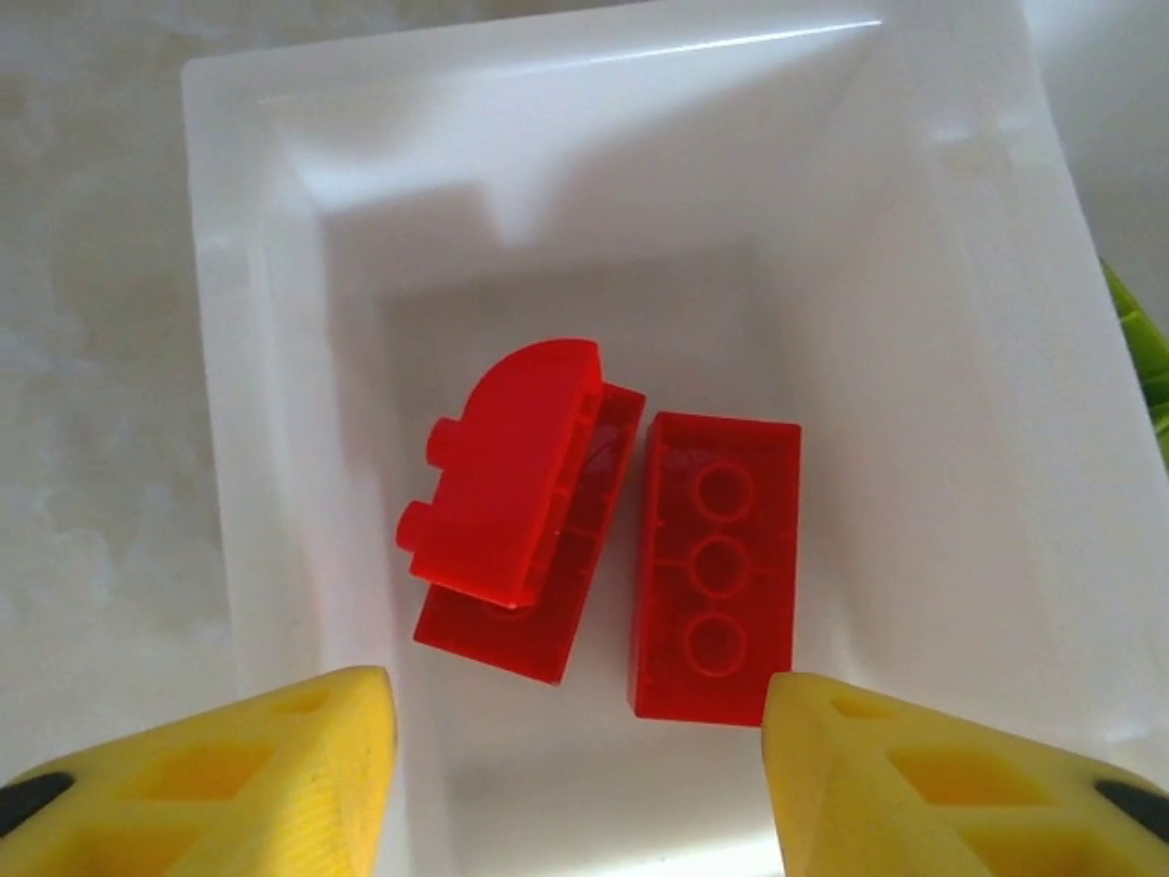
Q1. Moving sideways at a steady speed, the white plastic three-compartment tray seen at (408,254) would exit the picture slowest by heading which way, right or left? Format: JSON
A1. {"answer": "right"}

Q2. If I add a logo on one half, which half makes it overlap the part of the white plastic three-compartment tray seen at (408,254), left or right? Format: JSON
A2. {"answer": "left"}

